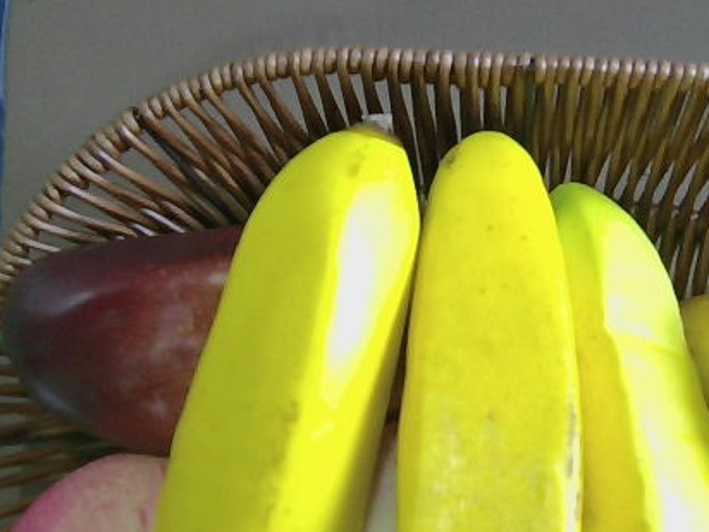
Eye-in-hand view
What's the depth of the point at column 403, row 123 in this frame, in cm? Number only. 22.3
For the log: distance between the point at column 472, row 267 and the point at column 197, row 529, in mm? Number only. 77
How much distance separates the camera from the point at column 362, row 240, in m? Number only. 0.171
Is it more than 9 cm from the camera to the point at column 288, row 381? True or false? True
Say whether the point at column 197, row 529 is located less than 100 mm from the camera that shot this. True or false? False
